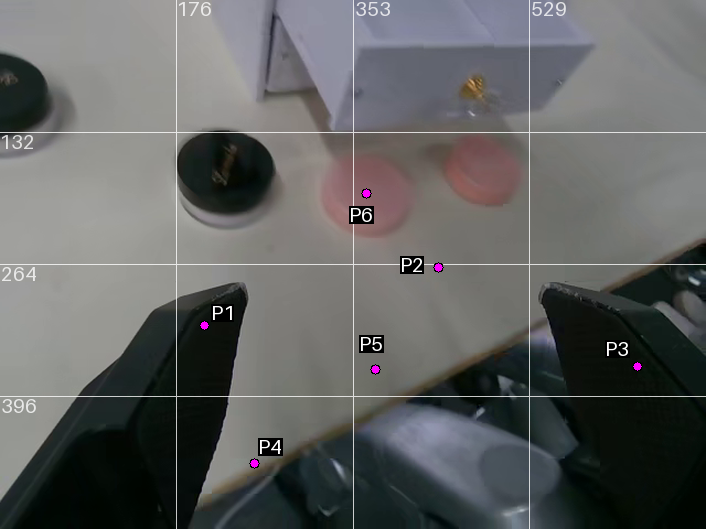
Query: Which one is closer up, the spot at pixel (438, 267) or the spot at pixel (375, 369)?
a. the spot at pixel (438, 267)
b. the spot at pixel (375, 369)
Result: b.
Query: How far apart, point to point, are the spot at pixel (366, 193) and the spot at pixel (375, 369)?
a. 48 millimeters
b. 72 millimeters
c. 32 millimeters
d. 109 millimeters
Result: d.
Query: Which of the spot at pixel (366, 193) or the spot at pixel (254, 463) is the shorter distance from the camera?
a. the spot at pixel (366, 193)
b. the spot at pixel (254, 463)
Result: b.
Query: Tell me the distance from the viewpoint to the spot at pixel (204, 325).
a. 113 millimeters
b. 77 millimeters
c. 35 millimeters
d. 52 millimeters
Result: b.
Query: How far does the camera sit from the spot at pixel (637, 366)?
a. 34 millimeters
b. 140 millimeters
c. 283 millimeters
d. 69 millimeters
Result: d.
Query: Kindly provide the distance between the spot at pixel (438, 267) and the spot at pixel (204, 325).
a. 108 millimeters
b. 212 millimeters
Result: b.
